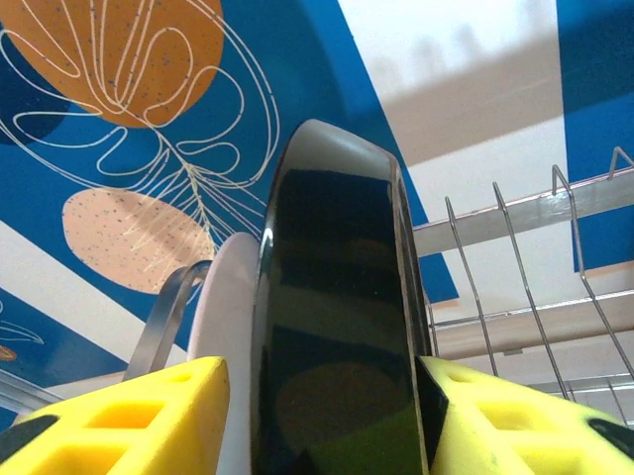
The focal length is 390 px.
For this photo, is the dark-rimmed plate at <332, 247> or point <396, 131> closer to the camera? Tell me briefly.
I'd say the dark-rimmed plate at <332, 247>.
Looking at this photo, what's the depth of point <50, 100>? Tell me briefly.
Estimated at 314 mm.
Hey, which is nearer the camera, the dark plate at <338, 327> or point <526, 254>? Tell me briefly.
The dark plate at <338, 327>, by the look of it.
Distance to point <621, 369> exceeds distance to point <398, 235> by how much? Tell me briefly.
Depth difference is 360 mm.
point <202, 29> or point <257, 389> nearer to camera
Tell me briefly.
The nearer one is point <257, 389>.
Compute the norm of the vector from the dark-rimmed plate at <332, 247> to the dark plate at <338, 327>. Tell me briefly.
roughly 18 mm
